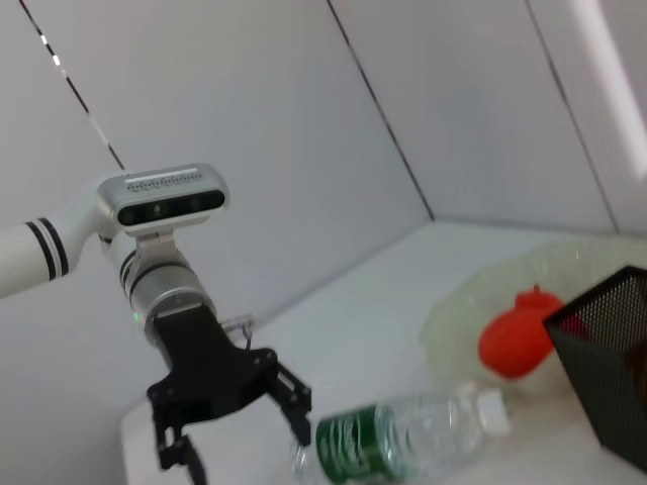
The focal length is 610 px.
Does the pen holder near (607, 354) lie beyond 140 millimeters of the camera? Reply YES or NO. YES
What's the as-the-crow-flies distance from the bottle near (404, 440) to the pen holder near (607, 354)? Use a full sentence. The direct distance between the bottle near (404, 440) and the pen holder near (607, 354) works out to 178 millimeters.
Depth of the bottle near (404, 440) from the viewer? Use a full sentence. From the lens, the bottle near (404, 440) is about 460 millimeters away.
